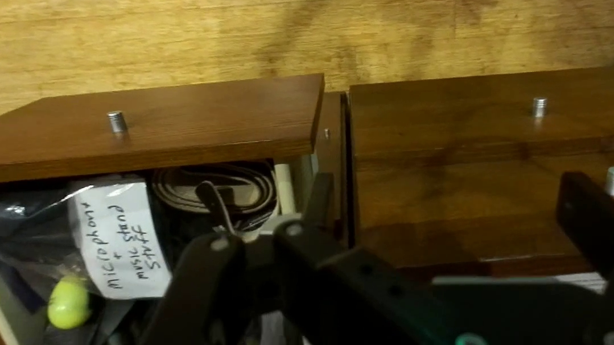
grip width for the white handwritten label: 75 mm
distance from camera to the white handwritten label: 384 mm
